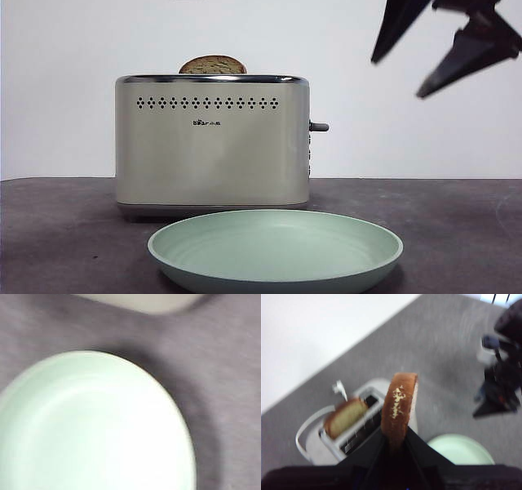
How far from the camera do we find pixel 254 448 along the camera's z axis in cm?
26.3

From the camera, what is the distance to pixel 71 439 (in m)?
0.327

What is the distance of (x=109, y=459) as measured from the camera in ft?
1.009

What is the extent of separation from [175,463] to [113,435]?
5.6 centimetres

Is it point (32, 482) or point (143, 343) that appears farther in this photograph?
point (32, 482)

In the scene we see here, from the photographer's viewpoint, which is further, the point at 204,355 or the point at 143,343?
the point at 143,343

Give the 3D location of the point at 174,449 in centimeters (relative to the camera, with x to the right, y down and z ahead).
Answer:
(3.2, 4.2, 28.6)

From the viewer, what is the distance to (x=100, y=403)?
319 mm

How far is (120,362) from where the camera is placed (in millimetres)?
301

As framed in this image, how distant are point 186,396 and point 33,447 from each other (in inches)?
5.63

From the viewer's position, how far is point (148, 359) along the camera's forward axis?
0.310 metres

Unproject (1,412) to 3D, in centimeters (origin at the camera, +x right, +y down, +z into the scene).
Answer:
(-11.1, 1.8, 34.5)

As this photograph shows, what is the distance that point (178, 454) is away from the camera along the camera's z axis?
28.4 cm

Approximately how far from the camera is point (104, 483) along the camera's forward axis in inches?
12.03

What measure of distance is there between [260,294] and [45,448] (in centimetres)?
20.8

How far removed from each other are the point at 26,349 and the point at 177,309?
0.151 m

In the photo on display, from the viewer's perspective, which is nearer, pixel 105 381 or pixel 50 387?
pixel 105 381

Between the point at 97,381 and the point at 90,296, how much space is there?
65 mm

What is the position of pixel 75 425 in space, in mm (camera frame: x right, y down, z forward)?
(-45, 28, 327)

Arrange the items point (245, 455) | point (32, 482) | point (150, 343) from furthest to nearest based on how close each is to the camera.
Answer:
point (32, 482), point (150, 343), point (245, 455)

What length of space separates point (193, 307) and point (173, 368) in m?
0.048

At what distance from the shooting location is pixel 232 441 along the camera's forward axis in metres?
0.271

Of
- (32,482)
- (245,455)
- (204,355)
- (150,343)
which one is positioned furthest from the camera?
(32,482)
